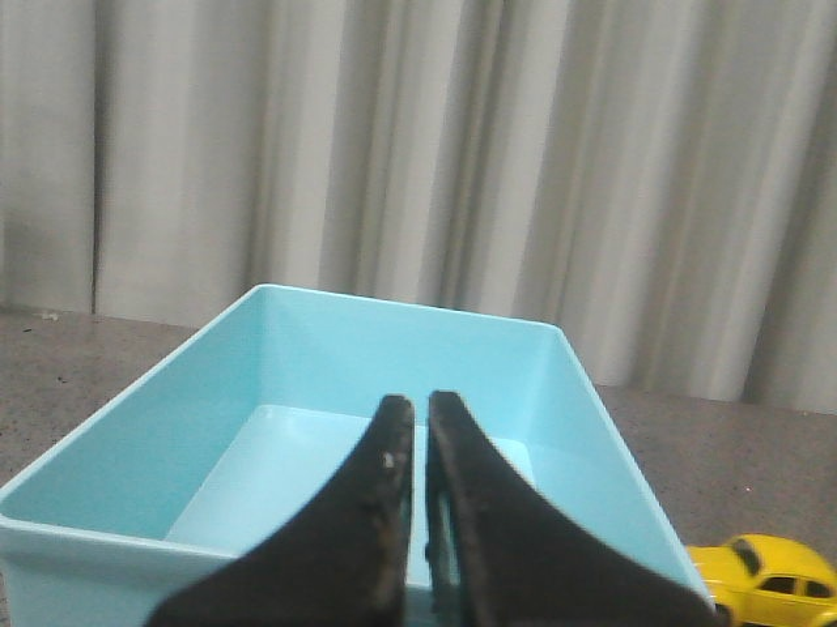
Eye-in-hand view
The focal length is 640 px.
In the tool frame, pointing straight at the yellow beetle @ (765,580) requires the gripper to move down.
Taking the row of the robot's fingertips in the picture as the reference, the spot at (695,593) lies below it.
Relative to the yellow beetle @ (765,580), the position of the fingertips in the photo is higher.
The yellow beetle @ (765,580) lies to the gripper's right.
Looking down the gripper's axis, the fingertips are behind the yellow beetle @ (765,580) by 161mm.
